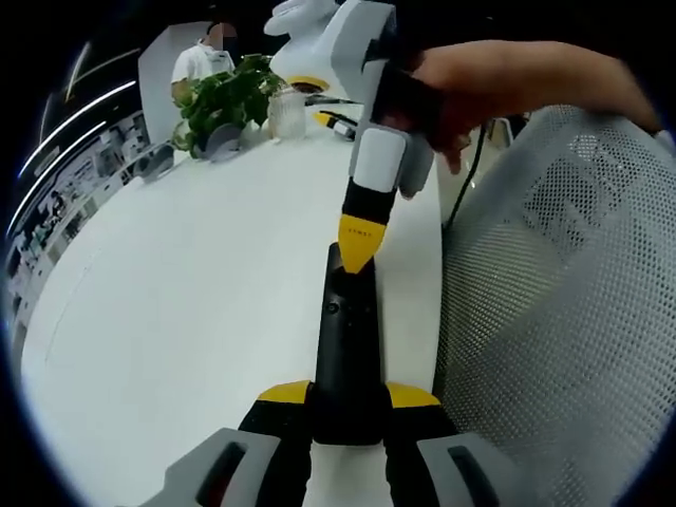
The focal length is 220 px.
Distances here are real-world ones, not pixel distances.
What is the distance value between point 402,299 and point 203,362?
154mm

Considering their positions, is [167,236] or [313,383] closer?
[313,383]

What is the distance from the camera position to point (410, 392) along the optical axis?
0.09 metres

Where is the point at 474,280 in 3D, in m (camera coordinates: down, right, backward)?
(0.008, 0.095, -0.151)

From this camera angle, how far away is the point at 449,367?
132 mm

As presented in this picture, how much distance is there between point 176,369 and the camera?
0.12 m

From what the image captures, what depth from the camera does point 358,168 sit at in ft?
0.34

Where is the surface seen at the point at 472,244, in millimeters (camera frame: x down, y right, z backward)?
(-22, 105, -169)

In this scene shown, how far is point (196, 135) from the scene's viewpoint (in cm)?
40.4

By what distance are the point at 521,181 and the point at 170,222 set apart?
0.42 metres

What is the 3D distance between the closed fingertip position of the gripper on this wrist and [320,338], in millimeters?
19

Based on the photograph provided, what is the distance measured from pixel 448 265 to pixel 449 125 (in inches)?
4.96

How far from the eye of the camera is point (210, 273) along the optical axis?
7.10 inches

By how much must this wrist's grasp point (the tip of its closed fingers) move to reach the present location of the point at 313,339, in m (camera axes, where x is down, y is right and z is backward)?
(-0.005, -0.021, -0.016)

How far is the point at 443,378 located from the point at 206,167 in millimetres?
578

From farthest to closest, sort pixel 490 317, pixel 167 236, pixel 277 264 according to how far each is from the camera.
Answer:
pixel 167 236 > pixel 277 264 > pixel 490 317

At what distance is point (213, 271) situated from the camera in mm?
182

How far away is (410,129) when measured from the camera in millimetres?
92

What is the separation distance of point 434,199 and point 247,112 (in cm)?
53.0

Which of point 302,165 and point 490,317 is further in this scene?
point 302,165

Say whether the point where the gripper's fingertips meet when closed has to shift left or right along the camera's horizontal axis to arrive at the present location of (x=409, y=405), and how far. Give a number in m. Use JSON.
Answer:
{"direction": "right", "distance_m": 0.028}

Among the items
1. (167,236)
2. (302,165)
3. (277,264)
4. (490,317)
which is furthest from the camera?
(302,165)

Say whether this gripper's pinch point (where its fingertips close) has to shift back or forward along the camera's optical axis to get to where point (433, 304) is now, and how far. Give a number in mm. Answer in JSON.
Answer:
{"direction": "forward", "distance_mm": 33}

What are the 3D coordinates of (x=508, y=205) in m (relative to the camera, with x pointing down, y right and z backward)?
(-0.050, 0.123, -0.136)

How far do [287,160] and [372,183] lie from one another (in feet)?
1.10

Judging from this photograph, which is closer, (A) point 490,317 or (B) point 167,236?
(A) point 490,317

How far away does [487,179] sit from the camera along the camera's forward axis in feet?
0.56
